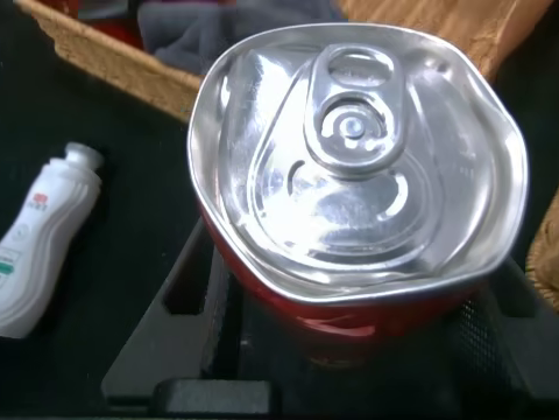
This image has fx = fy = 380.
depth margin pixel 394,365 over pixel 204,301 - 11.5 cm
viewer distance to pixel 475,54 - 27.7 cm
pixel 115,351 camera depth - 24.8 cm
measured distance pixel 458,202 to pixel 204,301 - 6.2 cm
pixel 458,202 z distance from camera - 7.4 cm
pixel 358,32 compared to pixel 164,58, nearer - pixel 358,32
